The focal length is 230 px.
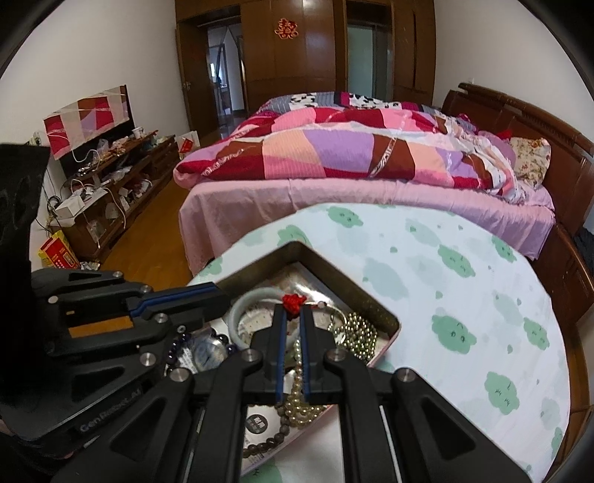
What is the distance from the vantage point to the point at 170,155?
6.221 feet

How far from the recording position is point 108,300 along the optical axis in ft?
0.312

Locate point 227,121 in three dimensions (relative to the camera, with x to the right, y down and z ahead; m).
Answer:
(-1.178, -2.489, 3.651)

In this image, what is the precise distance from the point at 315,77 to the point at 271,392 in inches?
130.56

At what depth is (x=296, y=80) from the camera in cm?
238.4

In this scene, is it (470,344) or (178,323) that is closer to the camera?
(178,323)

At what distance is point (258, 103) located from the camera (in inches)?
104.06

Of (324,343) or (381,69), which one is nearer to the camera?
(324,343)

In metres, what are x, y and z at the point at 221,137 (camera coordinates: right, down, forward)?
(-1.063, -1.804, 3.091)

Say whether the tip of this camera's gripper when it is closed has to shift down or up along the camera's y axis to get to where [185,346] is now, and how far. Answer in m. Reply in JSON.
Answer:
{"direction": "down", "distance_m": 0.055}

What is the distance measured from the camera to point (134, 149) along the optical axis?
150.1 centimetres

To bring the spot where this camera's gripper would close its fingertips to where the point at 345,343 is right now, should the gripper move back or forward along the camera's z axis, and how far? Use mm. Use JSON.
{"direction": "forward", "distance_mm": 71}

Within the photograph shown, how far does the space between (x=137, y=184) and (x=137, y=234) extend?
0.523m

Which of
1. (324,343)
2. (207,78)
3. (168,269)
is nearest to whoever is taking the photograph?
(324,343)

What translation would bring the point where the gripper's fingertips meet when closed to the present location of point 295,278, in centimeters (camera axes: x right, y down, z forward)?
(0.6, -0.7, 13.7)

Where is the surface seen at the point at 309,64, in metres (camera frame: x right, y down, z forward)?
(0.250, -2.477, 2.210)

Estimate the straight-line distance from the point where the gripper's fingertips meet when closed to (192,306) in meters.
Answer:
0.057

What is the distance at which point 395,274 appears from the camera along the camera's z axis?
0.887 feet

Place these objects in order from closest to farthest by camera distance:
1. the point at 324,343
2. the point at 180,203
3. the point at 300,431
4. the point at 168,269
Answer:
1. the point at 324,343
2. the point at 300,431
3. the point at 168,269
4. the point at 180,203

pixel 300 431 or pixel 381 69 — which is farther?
pixel 381 69

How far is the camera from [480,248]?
0.913 ft

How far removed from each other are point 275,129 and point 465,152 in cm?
93.8

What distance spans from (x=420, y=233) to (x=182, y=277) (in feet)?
3.554

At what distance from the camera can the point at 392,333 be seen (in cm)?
18.7

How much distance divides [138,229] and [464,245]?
5.875 ft

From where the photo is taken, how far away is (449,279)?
0.825ft

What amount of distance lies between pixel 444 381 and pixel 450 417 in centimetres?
18.4
